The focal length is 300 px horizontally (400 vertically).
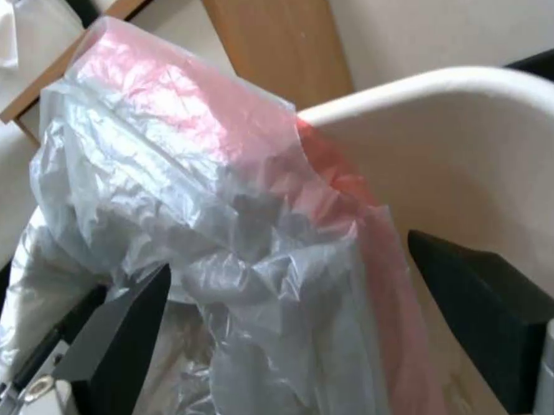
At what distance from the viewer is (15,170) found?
47.6cm

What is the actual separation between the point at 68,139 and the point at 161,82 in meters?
0.049

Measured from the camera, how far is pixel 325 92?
0.472 meters

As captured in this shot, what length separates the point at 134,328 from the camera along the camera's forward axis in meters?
0.094

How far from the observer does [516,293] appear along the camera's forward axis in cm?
8.1

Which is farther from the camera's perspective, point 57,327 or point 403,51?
point 403,51

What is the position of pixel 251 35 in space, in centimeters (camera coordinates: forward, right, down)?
(30.3, -2.5, -13.0)

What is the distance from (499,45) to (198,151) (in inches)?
23.89

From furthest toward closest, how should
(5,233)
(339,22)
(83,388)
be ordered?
1. (339,22)
2. (5,233)
3. (83,388)

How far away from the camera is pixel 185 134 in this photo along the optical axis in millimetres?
104

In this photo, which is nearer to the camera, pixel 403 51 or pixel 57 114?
pixel 57 114

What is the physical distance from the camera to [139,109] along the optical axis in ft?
0.363

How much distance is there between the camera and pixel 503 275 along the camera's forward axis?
0.287 ft

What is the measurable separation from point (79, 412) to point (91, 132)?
80mm

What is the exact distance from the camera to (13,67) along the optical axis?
1.620ft

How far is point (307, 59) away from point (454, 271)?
36.9cm

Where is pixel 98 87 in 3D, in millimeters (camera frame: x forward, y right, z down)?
(118, -71, -36)

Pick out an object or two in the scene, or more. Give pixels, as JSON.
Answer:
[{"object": "trash can", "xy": [469, 146]}]
